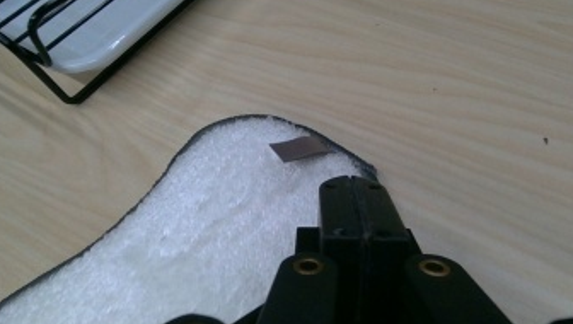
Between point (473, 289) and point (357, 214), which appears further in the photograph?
point (357, 214)

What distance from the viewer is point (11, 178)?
18.6 cm

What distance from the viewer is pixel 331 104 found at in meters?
0.183

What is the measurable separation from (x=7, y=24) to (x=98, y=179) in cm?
11.6

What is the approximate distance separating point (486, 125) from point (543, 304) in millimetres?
79

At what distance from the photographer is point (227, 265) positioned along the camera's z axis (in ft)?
0.472

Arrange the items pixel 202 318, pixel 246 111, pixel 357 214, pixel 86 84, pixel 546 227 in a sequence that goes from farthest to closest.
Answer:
pixel 86 84 → pixel 246 111 → pixel 546 227 → pixel 357 214 → pixel 202 318

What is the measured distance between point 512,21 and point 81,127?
236 millimetres

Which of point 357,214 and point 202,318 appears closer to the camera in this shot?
point 202,318

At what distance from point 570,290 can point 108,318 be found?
0.168 m

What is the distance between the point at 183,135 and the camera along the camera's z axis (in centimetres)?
18.6

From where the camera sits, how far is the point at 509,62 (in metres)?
0.182

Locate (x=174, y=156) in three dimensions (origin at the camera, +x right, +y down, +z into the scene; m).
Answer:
(-0.052, -0.003, 0.178)

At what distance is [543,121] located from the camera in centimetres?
16.1

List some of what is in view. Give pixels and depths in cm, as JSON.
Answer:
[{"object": "small tag", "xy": [302, 149], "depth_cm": 16.5}]

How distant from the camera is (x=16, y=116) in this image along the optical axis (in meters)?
0.208

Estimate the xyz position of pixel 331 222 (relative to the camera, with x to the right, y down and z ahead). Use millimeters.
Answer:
(10, 13, 81)

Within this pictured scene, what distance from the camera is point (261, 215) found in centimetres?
14.6
